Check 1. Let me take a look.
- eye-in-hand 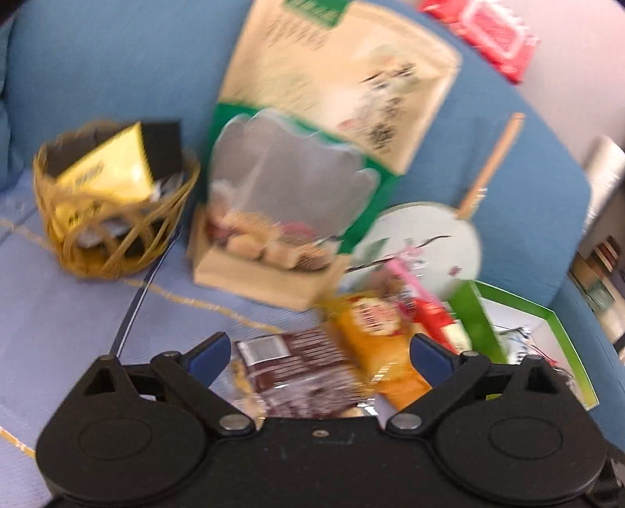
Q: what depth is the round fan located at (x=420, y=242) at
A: Roughly 31.3 centimetres.
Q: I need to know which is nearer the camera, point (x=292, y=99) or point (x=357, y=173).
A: Going with point (x=292, y=99).
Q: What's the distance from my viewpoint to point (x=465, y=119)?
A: Depth: 26.9 centimetres.
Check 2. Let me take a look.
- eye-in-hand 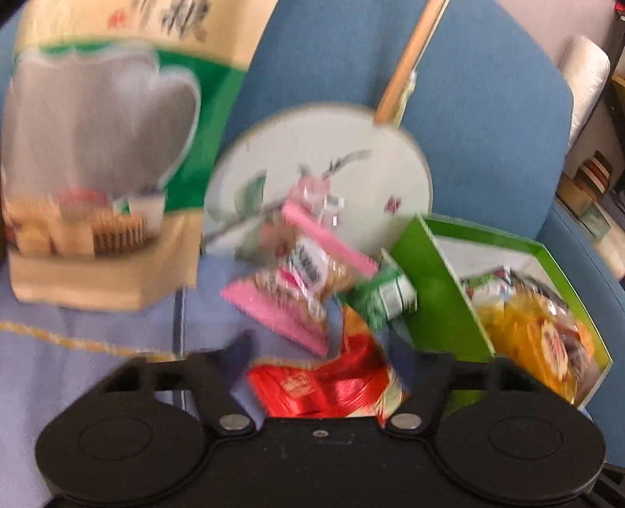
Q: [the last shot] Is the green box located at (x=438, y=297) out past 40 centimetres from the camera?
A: Nope.
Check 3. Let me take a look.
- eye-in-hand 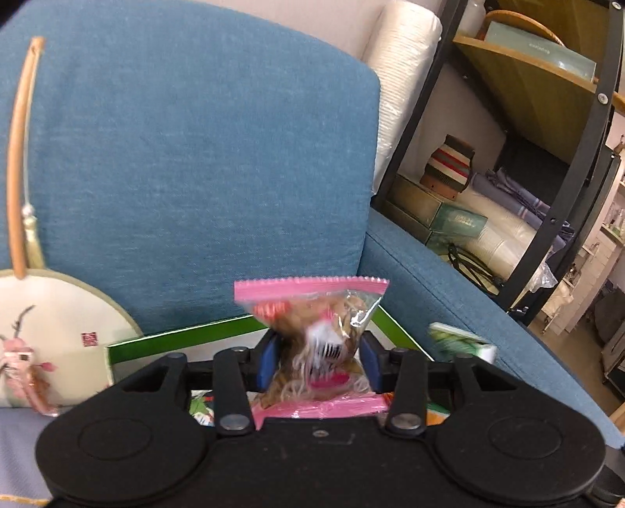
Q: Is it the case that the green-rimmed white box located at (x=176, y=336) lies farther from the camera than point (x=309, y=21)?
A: Nope.
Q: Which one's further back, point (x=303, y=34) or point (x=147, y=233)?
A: My answer is point (x=303, y=34).
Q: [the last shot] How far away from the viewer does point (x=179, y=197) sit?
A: 19.1 centimetres, roughly.
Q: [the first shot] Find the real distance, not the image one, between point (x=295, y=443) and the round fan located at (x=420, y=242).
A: Estimated: 29.1 centimetres.
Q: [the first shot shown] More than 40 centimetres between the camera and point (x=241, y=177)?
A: Nope.
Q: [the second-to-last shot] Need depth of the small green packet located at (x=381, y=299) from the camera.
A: The camera is 20.9 centimetres from the small green packet located at (x=381, y=299).
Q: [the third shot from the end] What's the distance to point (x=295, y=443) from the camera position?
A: The depth is 5.5 centimetres.
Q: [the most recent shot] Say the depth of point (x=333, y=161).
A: 27.1 centimetres.
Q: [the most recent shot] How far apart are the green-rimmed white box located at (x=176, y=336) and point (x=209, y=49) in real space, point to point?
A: Around 22.9 centimetres.
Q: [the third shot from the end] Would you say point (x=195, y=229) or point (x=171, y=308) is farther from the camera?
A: Point (x=195, y=229) is further.
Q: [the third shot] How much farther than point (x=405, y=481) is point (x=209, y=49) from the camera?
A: Roughly 12.2 centimetres.
